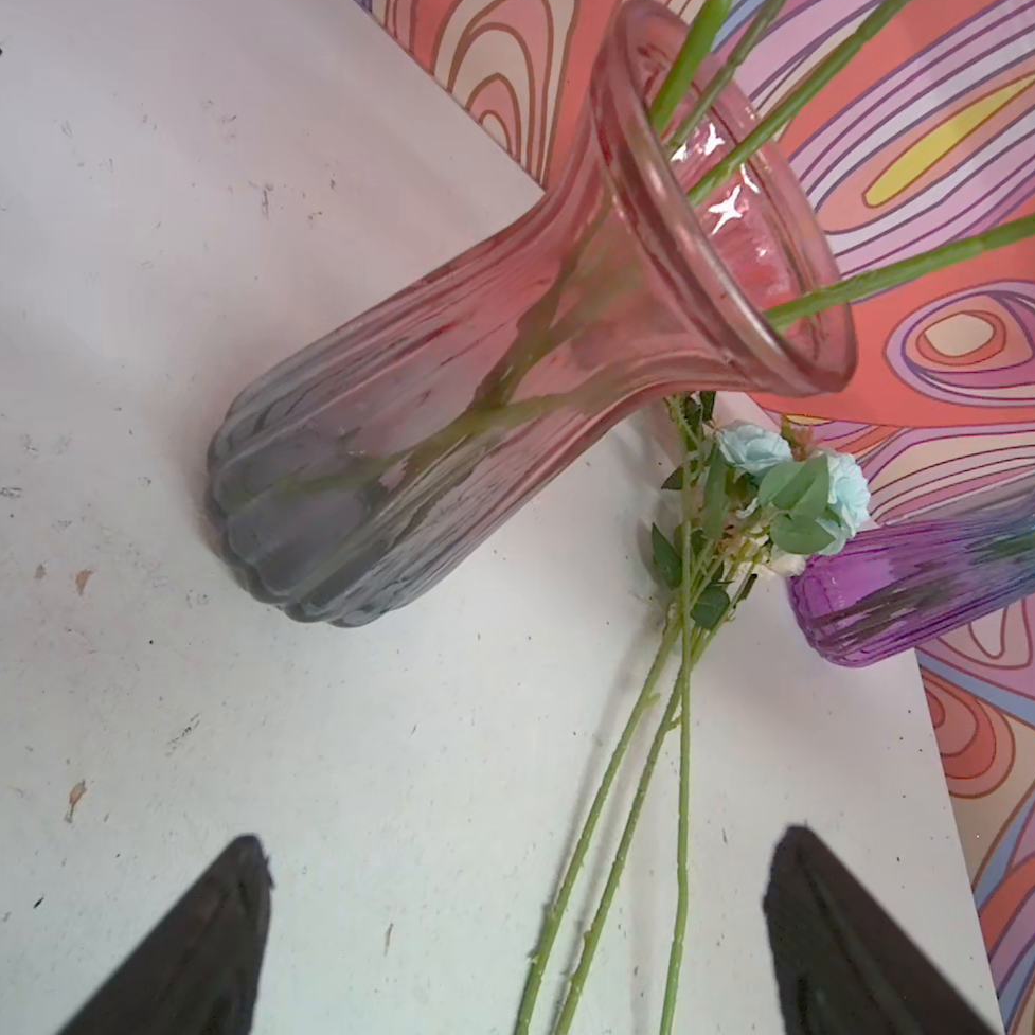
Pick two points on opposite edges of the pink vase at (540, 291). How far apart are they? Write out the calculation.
Real size ≈ 21.3 cm
Edge pixels: (210, 455), (787, 170)
Apparent size = √((787 − 210)² + (455 − 170)²) = 644 px
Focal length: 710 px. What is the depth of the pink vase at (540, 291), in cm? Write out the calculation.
Depth = focal length × real size ÷ apparent size = 710 × 21.3 ÷ 644 = 23.5 cm
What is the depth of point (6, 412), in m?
0.24
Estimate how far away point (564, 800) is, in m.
0.35
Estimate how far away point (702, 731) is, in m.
0.46
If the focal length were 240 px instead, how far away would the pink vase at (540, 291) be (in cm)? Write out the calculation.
Depth = focal length × real size ÷ apparent size = 240 × 21.3 ÷ 644 = 7.9 cm
